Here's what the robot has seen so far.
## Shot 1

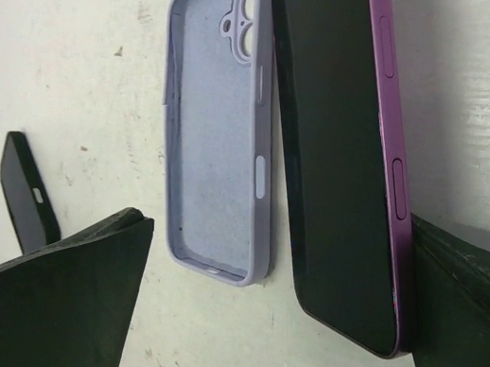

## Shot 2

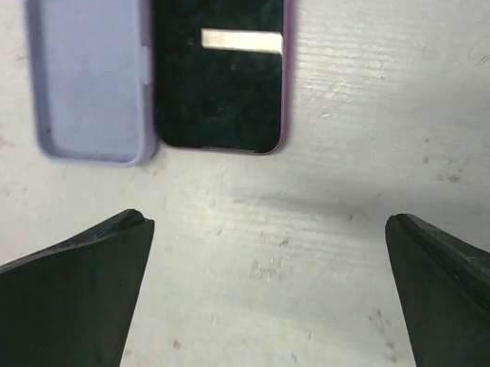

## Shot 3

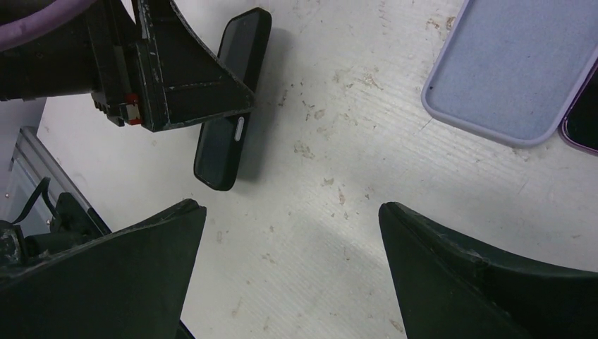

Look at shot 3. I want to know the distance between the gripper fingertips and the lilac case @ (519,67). Distance from the fingertips to the lilac case @ (519,67): 16.1 cm.
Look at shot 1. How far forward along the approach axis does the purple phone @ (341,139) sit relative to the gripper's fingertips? Measured along the approach axis, the fingertips are short of the purple phone @ (341,139) by 1.1 cm.
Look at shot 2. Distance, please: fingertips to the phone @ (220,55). Measured from the fingertips, the phone @ (220,55) is 9.1 cm away.
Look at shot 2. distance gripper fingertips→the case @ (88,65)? The distance from the fingertips to the case @ (88,65) is 14.6 cm.
